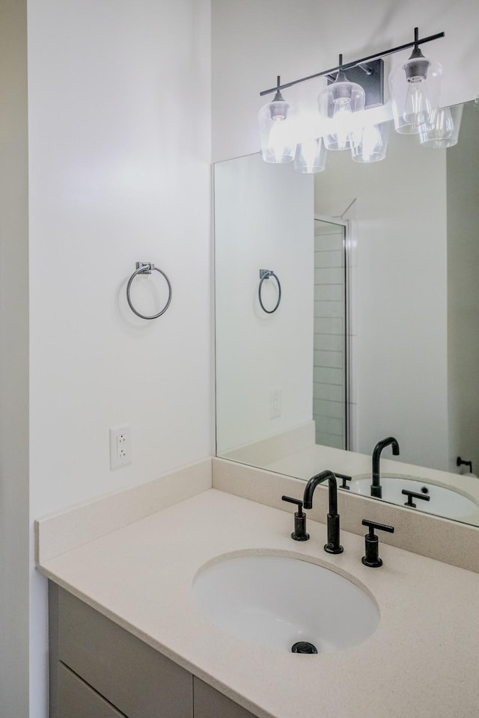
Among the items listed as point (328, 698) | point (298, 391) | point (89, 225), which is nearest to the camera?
point (328, 698)

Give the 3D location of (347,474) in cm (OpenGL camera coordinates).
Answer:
(32, -34, -136)

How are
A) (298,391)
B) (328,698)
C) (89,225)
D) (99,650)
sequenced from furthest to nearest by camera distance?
(298,391) → (89,225) → (99,650) → (328,698)

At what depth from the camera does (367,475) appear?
1328mm

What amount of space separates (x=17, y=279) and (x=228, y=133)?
0.89 metres

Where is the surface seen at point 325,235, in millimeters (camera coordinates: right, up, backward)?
(264, 379, -1406)

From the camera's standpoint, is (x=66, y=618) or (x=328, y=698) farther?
(x=66, y=618)

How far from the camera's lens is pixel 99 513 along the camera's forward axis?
4.24 ft

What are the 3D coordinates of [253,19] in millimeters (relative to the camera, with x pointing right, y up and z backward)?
(45, 1097, -1487)

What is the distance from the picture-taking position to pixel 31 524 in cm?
115

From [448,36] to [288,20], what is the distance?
53 cm

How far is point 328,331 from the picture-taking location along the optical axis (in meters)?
1.43

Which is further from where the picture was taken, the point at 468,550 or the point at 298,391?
the point at 298,391

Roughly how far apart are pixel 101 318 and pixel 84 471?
424mm

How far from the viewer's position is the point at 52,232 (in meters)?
1.16

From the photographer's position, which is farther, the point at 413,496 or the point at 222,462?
the point at 222,462

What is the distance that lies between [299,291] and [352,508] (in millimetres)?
693

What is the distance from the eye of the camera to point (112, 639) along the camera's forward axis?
102 cm

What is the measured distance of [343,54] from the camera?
1.29m

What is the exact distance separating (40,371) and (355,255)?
3.01 feet

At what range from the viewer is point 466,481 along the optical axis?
1.17 meters

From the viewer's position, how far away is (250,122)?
152 cm

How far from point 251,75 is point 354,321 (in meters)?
0.88
